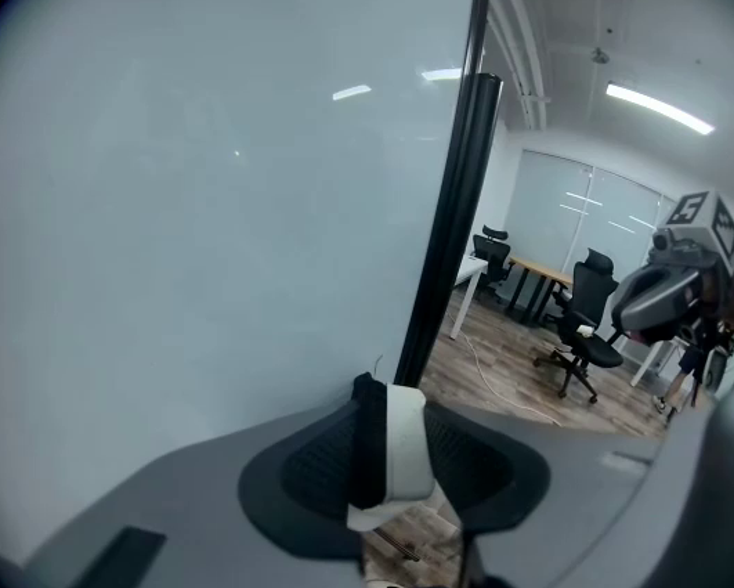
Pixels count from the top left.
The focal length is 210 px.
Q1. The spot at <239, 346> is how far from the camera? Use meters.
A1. 0.06 m

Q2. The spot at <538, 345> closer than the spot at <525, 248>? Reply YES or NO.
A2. YES

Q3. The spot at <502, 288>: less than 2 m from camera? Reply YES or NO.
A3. NO

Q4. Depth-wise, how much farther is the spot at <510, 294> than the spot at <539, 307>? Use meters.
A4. 0.42 m

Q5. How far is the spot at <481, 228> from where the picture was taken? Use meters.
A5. 2.81 m

